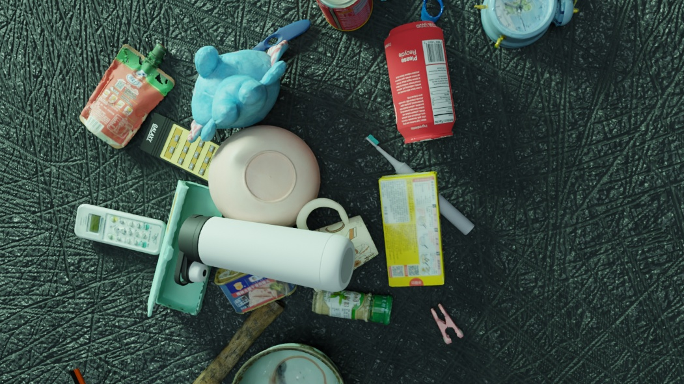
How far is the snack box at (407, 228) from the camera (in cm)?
80.0
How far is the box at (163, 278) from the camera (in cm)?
82.1
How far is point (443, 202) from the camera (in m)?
0.80
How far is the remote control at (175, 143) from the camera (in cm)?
84.0
